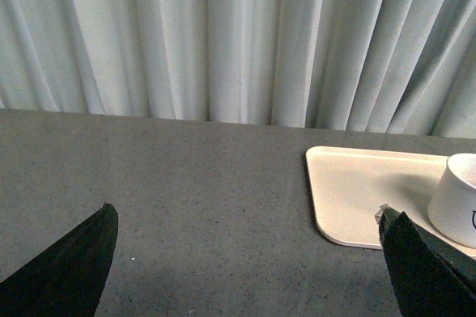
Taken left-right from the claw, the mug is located 274 millimetres to the right.
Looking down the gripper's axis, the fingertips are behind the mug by 219 millimetres.
